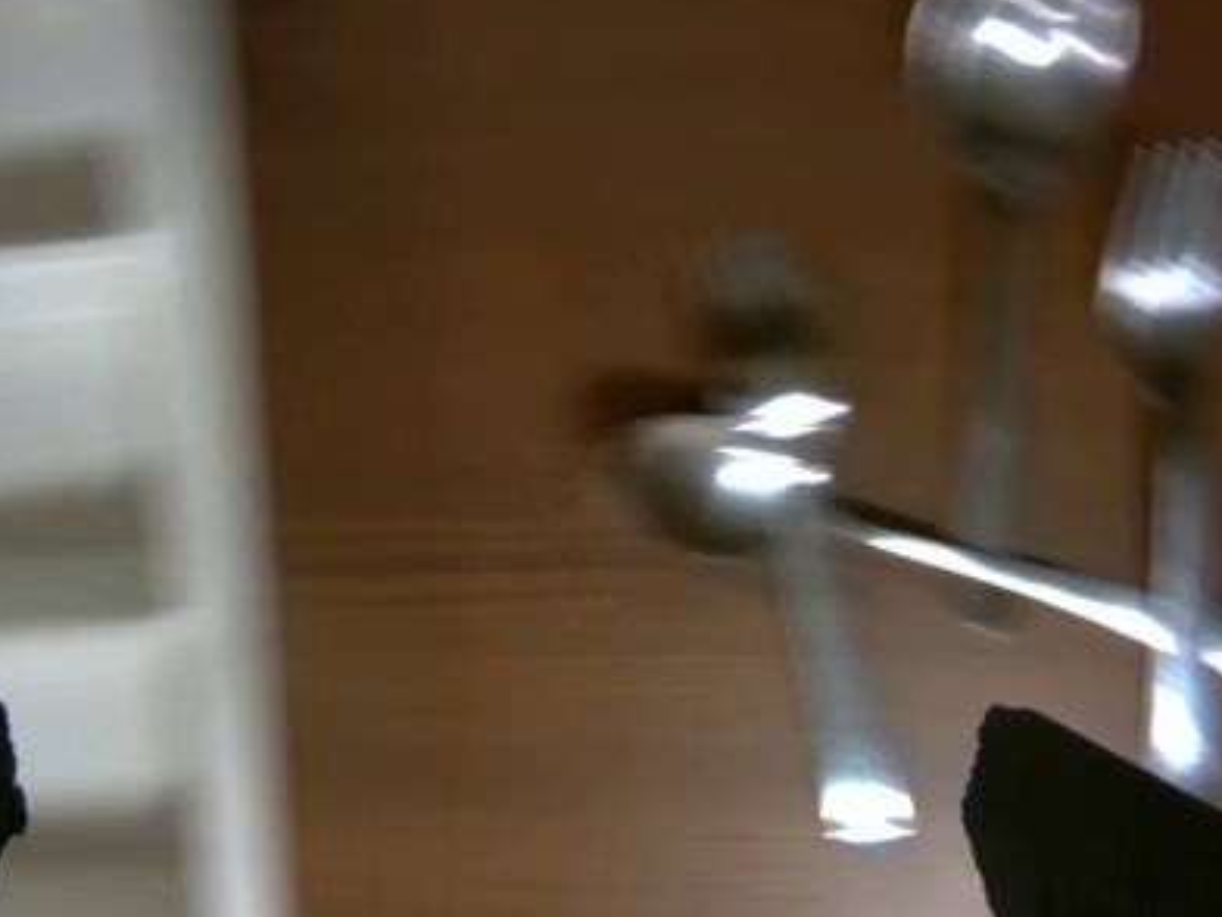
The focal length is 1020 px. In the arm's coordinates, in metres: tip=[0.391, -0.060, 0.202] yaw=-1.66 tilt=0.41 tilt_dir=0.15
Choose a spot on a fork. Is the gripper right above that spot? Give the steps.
Fork: at (1170, 297)
Where the gripper would land: (553, 481)
Gap right in the image ~ 0.172 m
Gap up in the image ~ 0.056 m
Image right, in the arm's axes = (cos(yaw), sin(yaw)) = (cos(-1.66), sin(-1.66)) = (-0.089, -0.996)
Image up, in the arm's axes = (-sin(yaw), cos(yaw)) = (0.996, -0.089)
Move = gap right * image right + gap up * image up = 0.172 * (-0.089, -0.996) + 0.056 * (0.996, -0.089) = (0.040, -0.176) m
Goal = tip + move = (0.391, -0.060) + (0.040, -0.176) = (0.431, -0.236) m
Distance to move = sqrt(0.040**2 + (-0.176)**2) = 0.180 m
Lined up (within 0.02 m)? 0.180 >= 0.02, so no
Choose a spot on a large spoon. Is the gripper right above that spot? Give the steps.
Large spoon: at (1011, 45)
Where the gripper would land: (553, 481)
Gap right in the image ~ 0.127 m
Gap up in the image ~ 0.126 m
Image right, in the arm's axes = (cos(yaw), sin(yaw)) = (cos(-1.66), sin(-1.66)) = (-0.089, -0.996)
Image up, in the arm's axes = (-sin(yaw), cos(yaw)) = (0.996, -0.089)
Move = gap right * image right + gap up * image up = 0.127 * (-0.089, -0.996) + 0.126 * (0.996, -0.089) = (0.114, -0.138) m
Goal = tip + move = (0.391, -0.060) + (0.114, -0.138) = (0.505, -0.198) m
Distance to move = sqrt(0.114**2 + (-0.138)**2) = 0.179 m
Lined up (within 0.02 m)? 0.179 >= 0.02, so no
